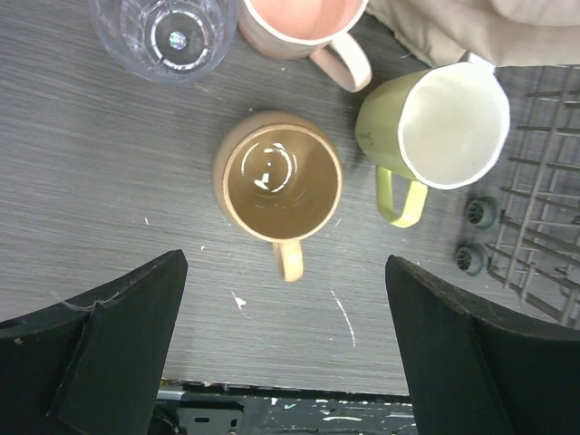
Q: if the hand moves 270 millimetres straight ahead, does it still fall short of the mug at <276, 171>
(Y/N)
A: N
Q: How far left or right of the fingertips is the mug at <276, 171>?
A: 0.010 metres left
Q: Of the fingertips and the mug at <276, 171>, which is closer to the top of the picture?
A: the mug at <276, 171>
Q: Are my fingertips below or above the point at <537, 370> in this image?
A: above
